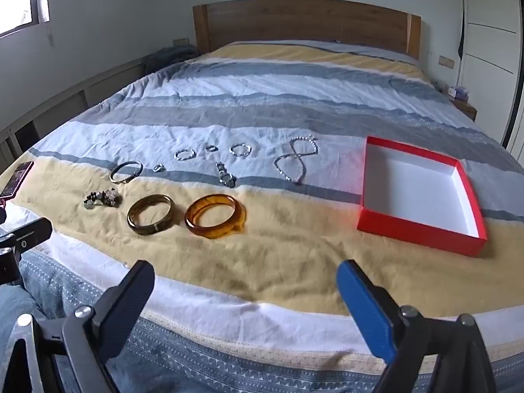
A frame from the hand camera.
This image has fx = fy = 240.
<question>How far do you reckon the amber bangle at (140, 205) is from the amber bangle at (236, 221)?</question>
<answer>6.1 inches</answer>
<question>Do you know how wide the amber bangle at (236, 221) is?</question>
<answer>3.0 inches</answer>
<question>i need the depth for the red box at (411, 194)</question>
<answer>12.7 inches</answer>
